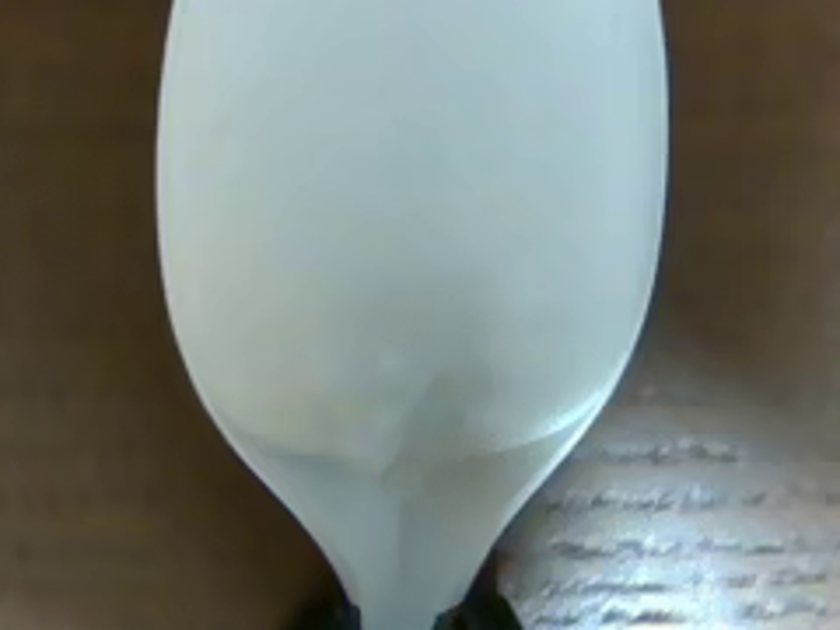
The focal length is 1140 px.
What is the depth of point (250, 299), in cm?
8.6
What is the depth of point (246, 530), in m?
0.095
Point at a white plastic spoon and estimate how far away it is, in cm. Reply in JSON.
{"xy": [414, 82], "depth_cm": 8.2}
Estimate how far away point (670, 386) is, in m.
0.091
